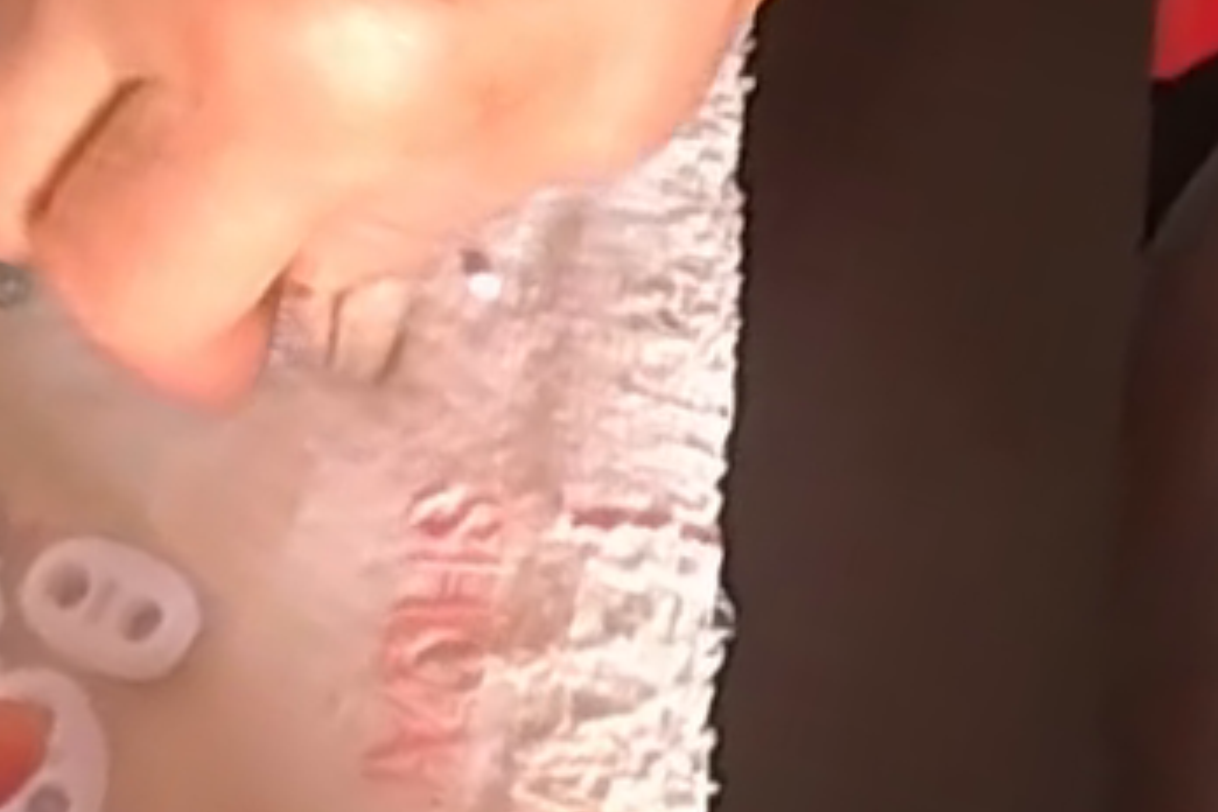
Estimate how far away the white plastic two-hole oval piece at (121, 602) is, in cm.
27.4
